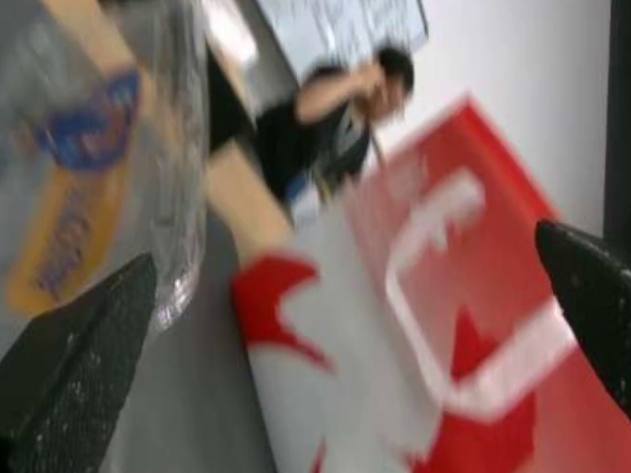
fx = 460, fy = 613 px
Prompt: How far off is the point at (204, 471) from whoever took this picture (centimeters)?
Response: 31.0 centimeters

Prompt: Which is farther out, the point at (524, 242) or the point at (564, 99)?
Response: The point at (564, 99)

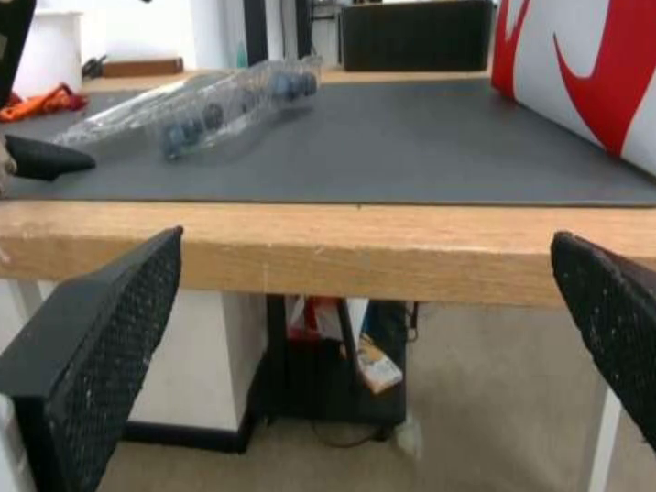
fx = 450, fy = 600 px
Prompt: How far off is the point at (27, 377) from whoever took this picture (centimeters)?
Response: 7.3 centimeters

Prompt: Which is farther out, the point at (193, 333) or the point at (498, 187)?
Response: The point at (193, 333)

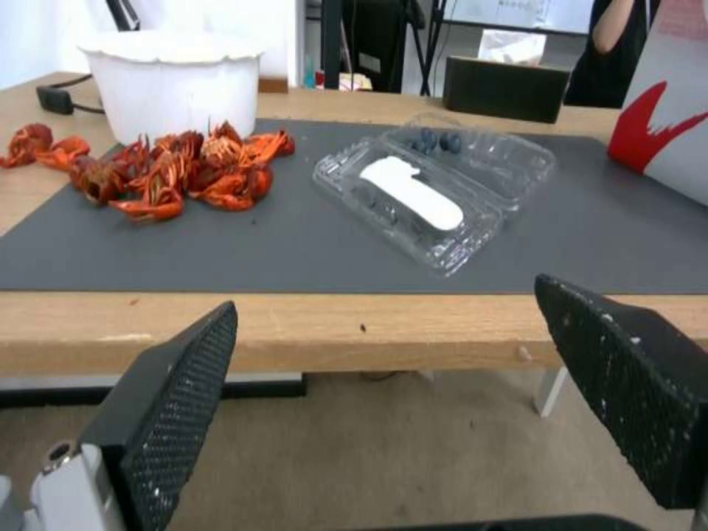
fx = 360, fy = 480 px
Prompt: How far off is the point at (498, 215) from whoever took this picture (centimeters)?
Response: 38.0 centimeters

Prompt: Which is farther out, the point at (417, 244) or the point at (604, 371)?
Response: The point at (417, 244)

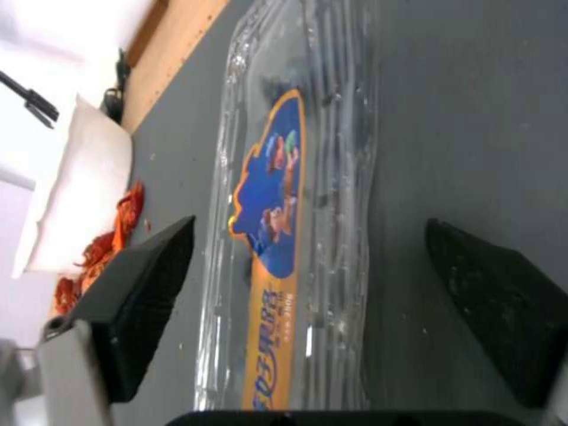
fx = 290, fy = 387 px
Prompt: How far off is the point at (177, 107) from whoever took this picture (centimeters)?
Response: 36.9 centimeters

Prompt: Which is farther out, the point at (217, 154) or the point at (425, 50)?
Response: The point at (217, 154)

